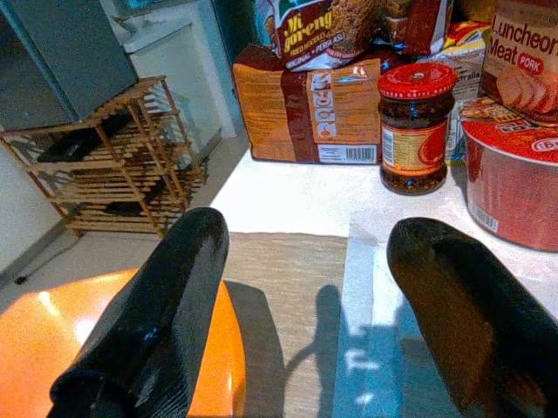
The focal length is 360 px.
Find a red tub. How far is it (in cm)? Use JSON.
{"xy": [514, 178], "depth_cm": 22.5}
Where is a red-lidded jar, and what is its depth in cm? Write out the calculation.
Location: (416, 127)
Edges: (416, 63), (416, 193)
Apparent span = 193 - 63 = 130 px
Physical span: about 11.1 cm
Distance from the camera = focal length * physical span / apparent span = 360 * 11.1 / 130 = 30.7 cm
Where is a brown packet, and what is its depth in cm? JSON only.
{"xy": [305, 110], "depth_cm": 35.7}
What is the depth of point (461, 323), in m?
0.069
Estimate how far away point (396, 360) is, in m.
0.213
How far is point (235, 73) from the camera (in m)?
0.370
